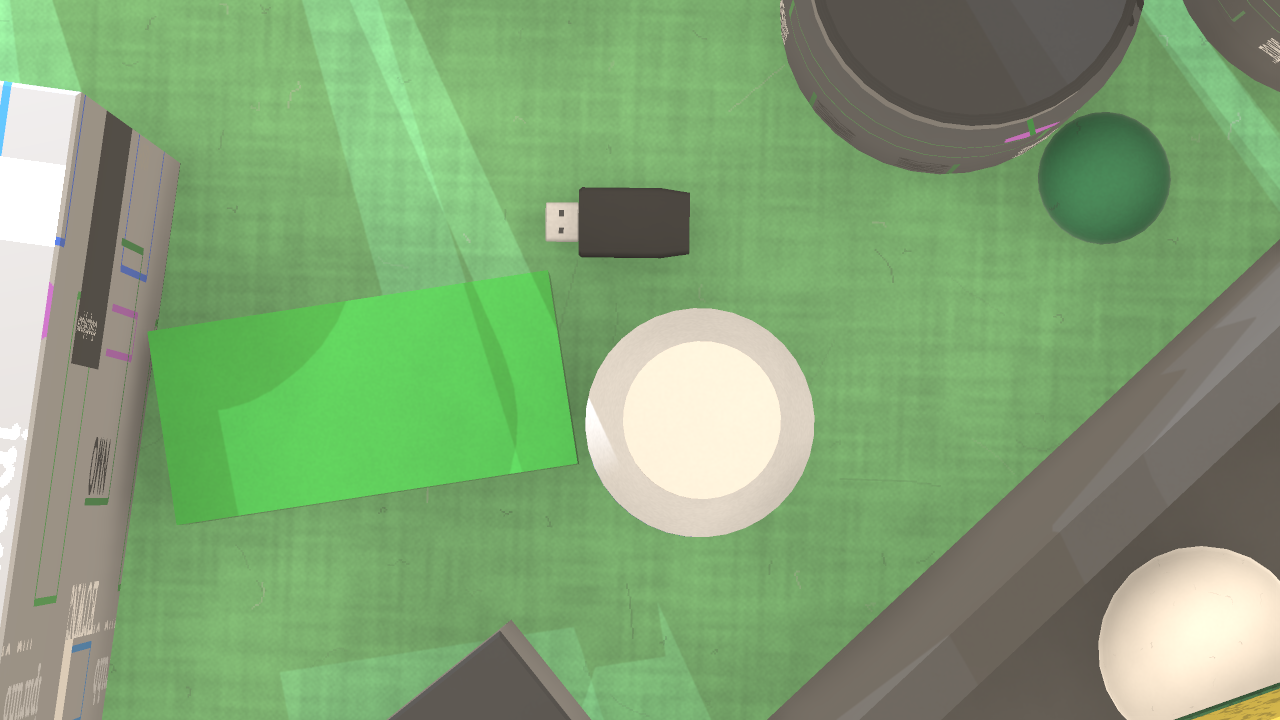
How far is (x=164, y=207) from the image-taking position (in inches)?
42.06

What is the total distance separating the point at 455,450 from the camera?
1.060 m

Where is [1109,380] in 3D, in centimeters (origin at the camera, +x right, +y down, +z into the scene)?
(9.9, 0.4, 108.9)

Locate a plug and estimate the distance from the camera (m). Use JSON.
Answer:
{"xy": [623, 222], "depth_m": 1.082}

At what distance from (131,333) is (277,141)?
72mm

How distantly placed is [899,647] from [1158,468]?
9.2 centimetres

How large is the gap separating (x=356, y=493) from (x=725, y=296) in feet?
0.301

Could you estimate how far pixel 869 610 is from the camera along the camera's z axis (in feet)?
3.567

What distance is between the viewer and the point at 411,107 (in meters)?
1.090

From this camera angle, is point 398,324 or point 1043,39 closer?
point 1043,39

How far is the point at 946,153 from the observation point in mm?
1021

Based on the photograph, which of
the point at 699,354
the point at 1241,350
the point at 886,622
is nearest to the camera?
the point at 1241,350

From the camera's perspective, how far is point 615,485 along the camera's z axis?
39.62 inches

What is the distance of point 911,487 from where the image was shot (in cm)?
108.8

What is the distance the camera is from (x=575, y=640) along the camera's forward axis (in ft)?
3.567

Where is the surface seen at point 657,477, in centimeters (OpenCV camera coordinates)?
(0.3, 2.2, 97.6)

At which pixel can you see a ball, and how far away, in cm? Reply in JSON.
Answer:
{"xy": [1104, 178], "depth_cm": 106.2}

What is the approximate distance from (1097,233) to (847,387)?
0.208 ft

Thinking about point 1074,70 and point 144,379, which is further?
point 144,379
